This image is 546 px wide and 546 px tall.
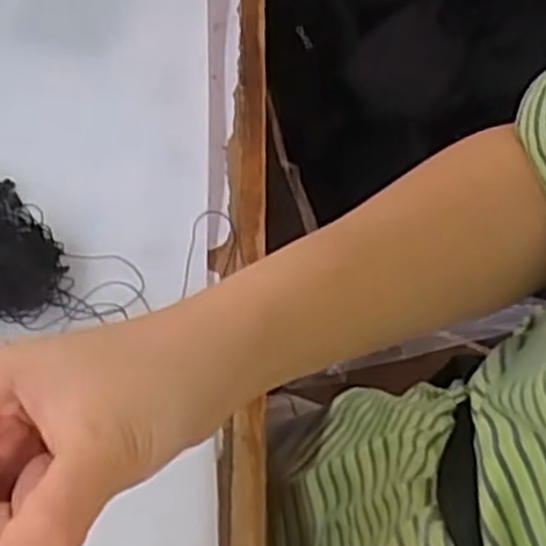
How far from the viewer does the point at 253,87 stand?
0.567 m

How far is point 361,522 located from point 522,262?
0.489 feet

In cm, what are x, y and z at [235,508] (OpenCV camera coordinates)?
(-2.0, 11.1, 42.1)

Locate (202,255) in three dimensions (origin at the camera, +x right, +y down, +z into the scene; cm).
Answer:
(-4.2, -1.1, 48.0)

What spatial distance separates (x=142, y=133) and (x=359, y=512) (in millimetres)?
260

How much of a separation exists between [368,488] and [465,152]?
17.1 cm

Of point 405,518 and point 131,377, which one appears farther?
point 405,518

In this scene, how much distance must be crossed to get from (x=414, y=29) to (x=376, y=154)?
0.151 metres

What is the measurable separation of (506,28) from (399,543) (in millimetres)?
663

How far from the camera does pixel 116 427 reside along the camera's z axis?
245 mm

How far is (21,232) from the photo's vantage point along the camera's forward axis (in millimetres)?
448

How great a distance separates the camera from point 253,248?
0.498 metres

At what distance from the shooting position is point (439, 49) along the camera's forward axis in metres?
0.859

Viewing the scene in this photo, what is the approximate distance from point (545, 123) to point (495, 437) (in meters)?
0.134

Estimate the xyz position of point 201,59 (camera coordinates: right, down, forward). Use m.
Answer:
(-0.051, -0.152, 0.568)

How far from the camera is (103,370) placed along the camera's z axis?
25.6 cm

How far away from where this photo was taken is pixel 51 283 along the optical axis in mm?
441

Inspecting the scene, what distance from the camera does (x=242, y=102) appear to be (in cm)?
55.5

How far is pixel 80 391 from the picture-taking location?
0.248 m
